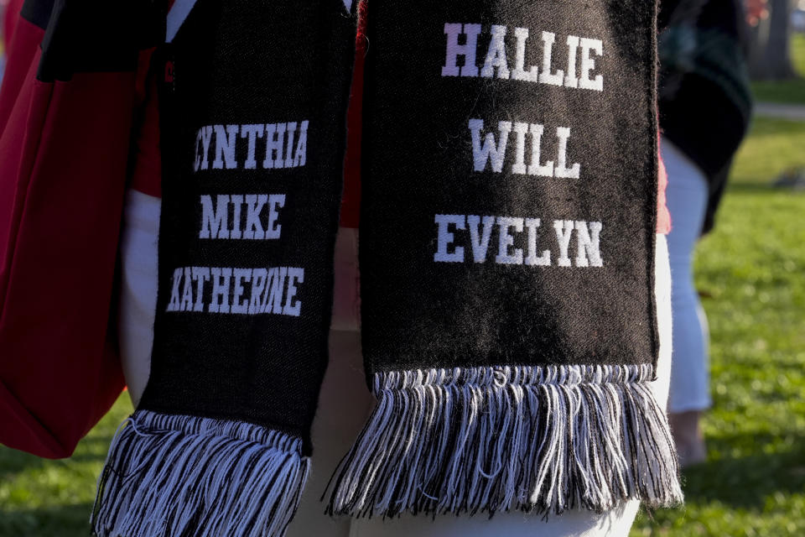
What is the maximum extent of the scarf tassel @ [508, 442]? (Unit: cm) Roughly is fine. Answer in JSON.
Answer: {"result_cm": 19}
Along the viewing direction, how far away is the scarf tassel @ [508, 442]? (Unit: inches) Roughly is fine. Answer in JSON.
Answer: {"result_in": 36}
